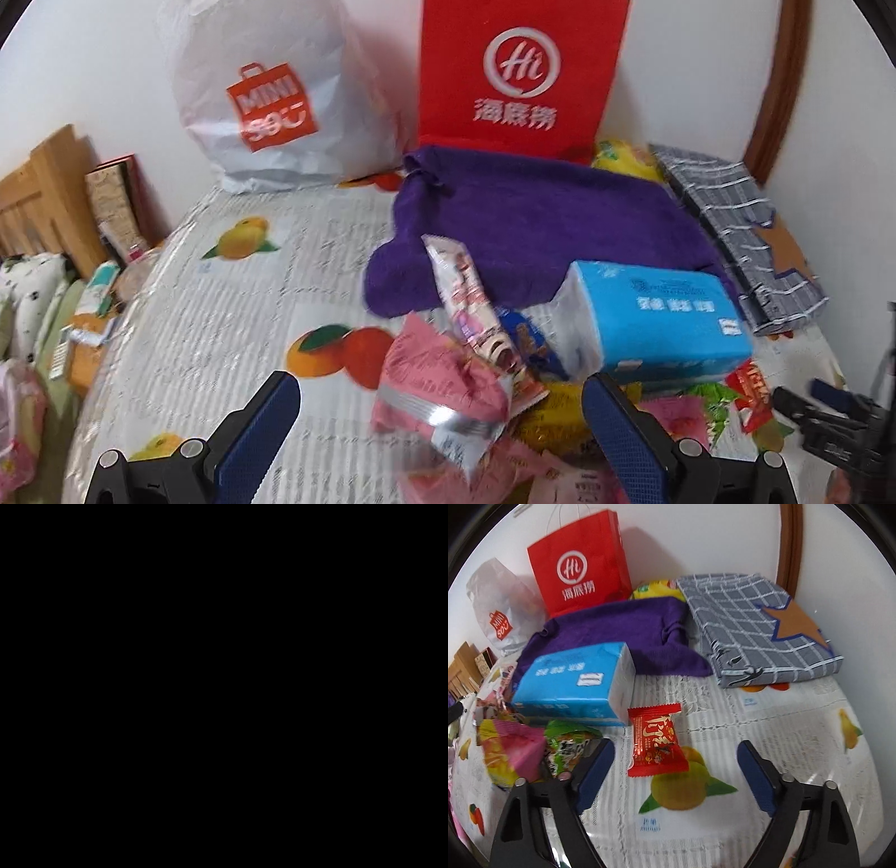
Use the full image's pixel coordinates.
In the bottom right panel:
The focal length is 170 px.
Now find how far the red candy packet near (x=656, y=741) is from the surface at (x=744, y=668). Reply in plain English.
It's about 124 mm.
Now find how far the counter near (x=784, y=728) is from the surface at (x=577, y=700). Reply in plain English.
It's about 220 mm.
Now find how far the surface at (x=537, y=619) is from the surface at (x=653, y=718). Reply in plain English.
It's about 460 mm.
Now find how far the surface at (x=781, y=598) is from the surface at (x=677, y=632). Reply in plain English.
It's about 285 mm.
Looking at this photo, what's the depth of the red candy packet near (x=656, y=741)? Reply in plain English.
148 mm from the camera.
